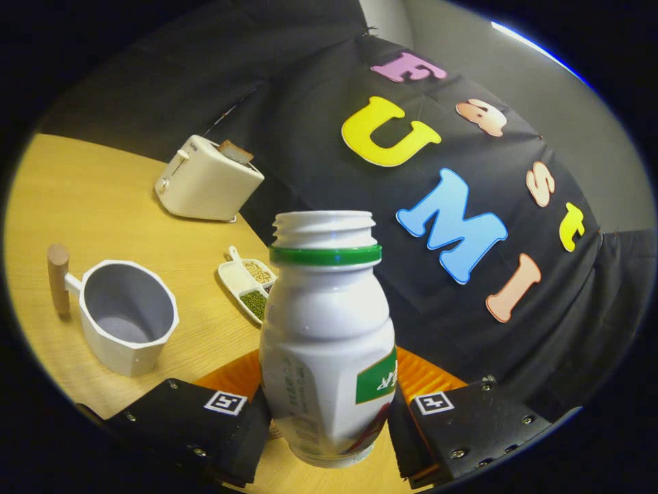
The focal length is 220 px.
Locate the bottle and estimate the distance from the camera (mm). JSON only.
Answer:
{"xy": [329, 335], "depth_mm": 67}

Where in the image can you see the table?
(95,198)

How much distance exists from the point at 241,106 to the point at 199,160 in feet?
2.17

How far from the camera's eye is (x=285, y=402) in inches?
2.74

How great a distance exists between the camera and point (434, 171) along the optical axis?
63.8cm

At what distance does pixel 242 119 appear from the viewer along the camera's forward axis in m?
0.76

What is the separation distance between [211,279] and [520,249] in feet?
2.99

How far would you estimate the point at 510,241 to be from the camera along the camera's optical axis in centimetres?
58.8

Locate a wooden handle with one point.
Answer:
(58, 278)

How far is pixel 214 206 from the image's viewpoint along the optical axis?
48.7cm

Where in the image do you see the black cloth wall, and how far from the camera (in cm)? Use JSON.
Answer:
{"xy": [314, 138], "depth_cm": 71.0}

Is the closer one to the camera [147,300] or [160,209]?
[147,300]

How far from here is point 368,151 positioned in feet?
2.22

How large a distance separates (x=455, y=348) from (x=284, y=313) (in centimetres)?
80.2

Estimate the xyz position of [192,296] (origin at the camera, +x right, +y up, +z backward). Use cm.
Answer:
(-20.3, -8.1, -28.4)

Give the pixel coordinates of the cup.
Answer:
(127, 317)

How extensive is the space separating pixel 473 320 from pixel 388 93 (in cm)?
101.3

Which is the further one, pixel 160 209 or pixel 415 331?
pixel 415 331

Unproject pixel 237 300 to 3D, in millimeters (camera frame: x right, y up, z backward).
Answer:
(-154, -102, -344)

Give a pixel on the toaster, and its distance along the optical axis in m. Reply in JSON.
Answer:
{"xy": [209, 180], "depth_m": 0.415}

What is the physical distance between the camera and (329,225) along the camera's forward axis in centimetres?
7.4

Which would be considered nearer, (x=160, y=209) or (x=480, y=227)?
(x=160, y=209)

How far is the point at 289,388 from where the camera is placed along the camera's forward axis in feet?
0.22
